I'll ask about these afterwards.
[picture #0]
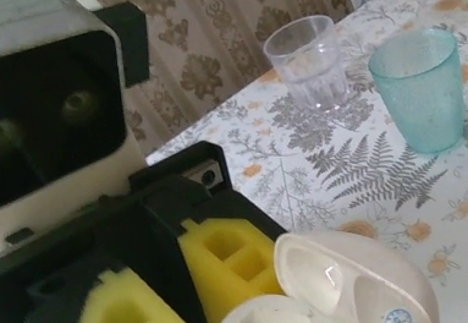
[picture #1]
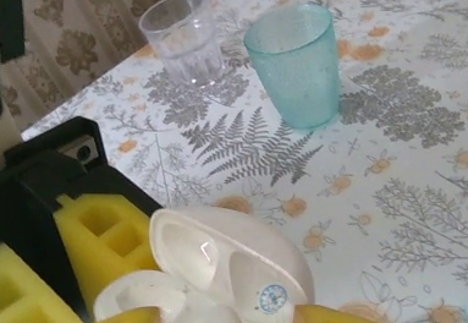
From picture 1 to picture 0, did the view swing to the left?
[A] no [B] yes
B

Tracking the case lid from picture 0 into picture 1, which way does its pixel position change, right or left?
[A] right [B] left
B

